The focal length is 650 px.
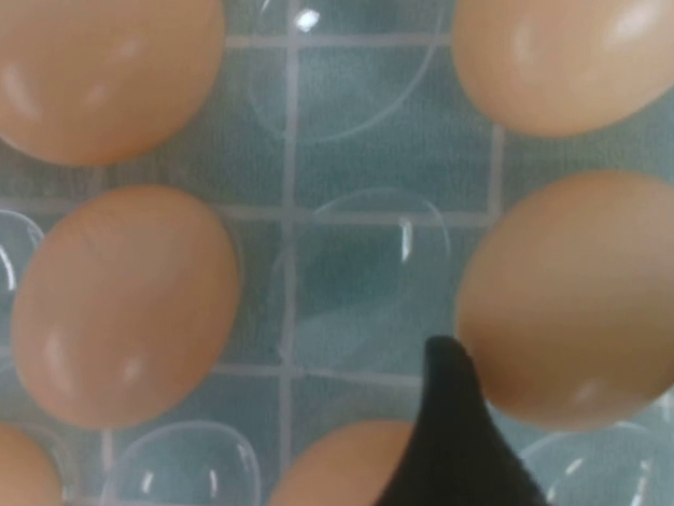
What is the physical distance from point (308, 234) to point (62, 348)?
2.39 inches

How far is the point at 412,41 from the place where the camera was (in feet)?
0.49

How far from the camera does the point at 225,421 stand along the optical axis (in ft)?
0.55

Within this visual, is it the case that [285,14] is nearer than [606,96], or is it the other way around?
[606,96]

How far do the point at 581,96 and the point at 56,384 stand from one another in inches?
4.77

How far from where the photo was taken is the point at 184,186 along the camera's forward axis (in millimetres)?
165

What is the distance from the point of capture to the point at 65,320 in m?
0.14

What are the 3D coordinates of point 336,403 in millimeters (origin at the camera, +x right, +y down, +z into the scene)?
(0, 38, 163)

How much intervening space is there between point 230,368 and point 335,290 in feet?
0.11

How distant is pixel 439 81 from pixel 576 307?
0.06 m

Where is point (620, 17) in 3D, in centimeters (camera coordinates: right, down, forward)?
(5.0, -4.1, 11.6)

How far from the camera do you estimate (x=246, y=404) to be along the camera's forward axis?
0.549 ft

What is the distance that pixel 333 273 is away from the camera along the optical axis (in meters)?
0.16

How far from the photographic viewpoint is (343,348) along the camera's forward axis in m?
0.16

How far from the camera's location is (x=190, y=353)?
0.14 meters

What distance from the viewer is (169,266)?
13.8 cm

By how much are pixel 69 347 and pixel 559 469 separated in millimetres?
116

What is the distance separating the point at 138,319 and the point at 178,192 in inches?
1.23

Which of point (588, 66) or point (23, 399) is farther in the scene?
point (23, 399)

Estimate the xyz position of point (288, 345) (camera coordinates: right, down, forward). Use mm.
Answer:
(-12, 23, 164)
